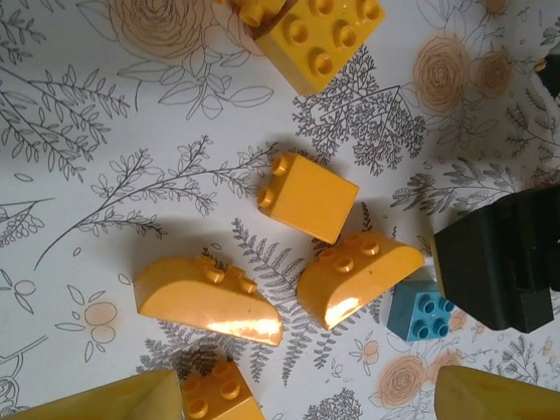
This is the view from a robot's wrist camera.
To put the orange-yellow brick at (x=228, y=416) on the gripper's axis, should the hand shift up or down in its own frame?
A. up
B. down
B
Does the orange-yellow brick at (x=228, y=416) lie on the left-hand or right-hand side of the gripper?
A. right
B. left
B
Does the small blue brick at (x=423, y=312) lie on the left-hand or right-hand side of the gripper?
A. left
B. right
B
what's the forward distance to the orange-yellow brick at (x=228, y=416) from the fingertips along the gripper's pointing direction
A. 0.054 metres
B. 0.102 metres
A
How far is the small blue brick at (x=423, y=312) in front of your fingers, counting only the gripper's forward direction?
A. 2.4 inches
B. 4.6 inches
B
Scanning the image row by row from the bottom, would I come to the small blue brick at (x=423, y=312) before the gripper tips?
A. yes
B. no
B
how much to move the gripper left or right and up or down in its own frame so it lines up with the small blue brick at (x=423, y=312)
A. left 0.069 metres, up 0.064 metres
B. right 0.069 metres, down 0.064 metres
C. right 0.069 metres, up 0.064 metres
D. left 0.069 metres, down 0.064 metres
B
